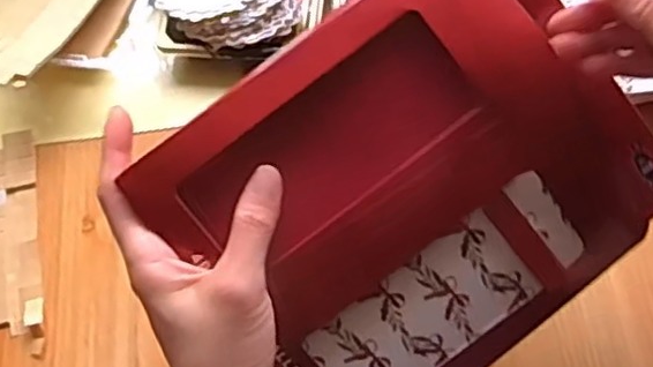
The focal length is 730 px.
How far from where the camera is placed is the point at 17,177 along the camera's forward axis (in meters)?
0.521

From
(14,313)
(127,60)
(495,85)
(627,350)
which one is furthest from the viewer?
(127,60)

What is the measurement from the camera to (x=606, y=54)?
0.365 meters

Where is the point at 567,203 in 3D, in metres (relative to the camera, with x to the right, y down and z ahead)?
(0.123, 0.010, 0.364)

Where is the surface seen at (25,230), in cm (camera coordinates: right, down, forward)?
(-19.7, 3.1, 50.4)

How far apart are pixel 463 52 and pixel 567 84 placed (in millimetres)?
53

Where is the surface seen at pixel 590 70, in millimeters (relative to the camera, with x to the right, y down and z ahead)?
(137, -59, 369)

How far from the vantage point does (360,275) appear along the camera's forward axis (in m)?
0.371

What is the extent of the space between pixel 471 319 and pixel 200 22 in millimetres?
273

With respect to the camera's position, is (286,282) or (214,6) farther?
(214,6)

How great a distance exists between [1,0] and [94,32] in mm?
79

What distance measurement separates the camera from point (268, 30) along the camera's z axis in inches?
20.15

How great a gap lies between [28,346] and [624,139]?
0.377 m

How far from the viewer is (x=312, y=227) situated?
368mm

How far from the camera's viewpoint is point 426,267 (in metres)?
0.370

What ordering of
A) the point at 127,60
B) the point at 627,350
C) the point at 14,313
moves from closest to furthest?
the point at 627,350 < the point at 14,313 < the point at 127,60

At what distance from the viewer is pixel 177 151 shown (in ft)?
1.188

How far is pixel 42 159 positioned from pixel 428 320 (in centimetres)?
30.0

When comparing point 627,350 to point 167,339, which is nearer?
point 167,339

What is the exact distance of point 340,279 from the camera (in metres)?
0.371

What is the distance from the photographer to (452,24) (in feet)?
1.130

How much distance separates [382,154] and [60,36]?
10.74 inches
